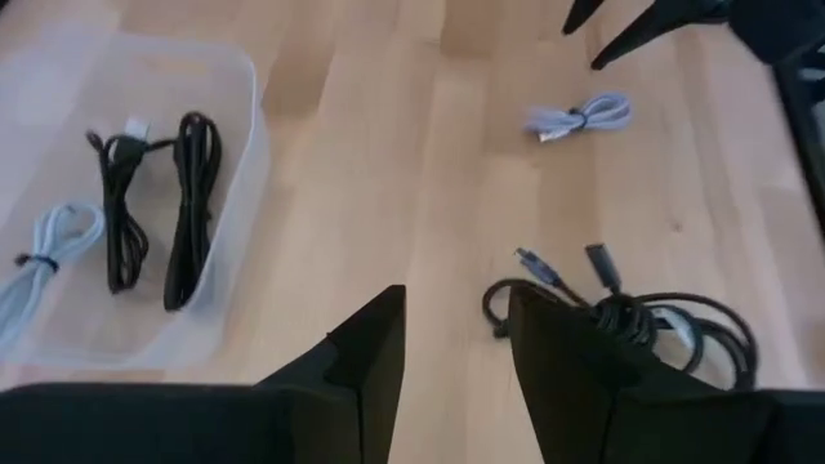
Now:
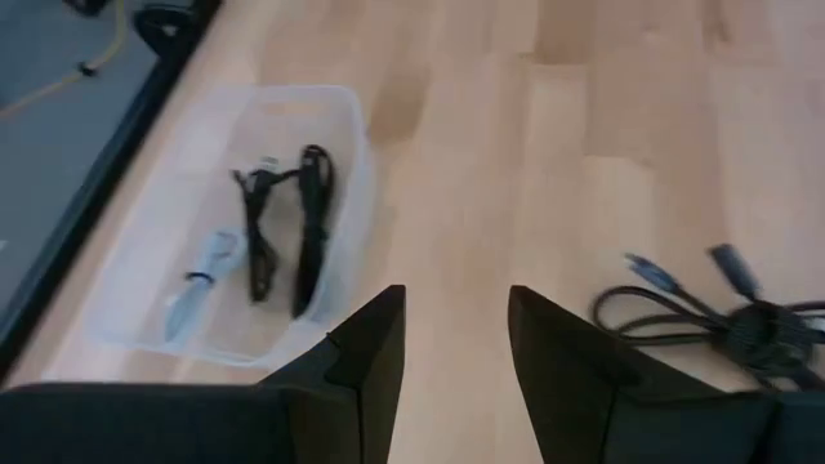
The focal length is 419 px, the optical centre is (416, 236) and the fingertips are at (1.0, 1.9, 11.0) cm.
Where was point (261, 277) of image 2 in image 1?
[125, 262]
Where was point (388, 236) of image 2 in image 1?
[281, 221]
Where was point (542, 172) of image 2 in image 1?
[441, 165]
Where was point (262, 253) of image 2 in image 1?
[130, 234]
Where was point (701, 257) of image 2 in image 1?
[577, 253]
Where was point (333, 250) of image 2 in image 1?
[217, 234]
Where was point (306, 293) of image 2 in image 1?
[187, 281]
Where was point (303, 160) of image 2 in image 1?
[182, 129]
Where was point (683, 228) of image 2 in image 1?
[564, 227]
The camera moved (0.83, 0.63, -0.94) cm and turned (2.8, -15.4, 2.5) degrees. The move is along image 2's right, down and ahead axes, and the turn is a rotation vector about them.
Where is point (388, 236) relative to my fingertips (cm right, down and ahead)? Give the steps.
Same point in image 1: (281, 221)
Lens distortion: small, but the parallax is too slight for a reliable depth
Estimated depth ≈ 33.4 cm
Right of the camera = (x − centre x) × depth ÷ focal length = (388 − 416) × 33.4 ÷ 419 = -2.2 cm
Down from the camera = (y − centre y) × depth ÷ focal length = (236 − 236) × 33.4 ÷ 419 = 0.0 cm
From the fingertips = (right, down, depth) − fingertips = (-2.2, 0.0, 33.4) − (1.0, 1.9, 11.0) = (-3.2, -1.9, 22.4) cm
Between the fingers? no
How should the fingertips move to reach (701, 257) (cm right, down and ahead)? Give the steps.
Same point in image 1: (577, 253)
Lens distortion: small, but the parallax is too slight for a reliable depth
Estimated depth ≈ 28.4 cm
Right of the camera ≈ 19.6 cm
Down from the camera ≈ 1.4 cm
From the fingertips = (right, down, depth) − fingertips = (19.6, 1.4, 28.4) − (1.0, 1.9, 11.0) = (18.6, -0.5, 17.4) cm
Between the fingers? no
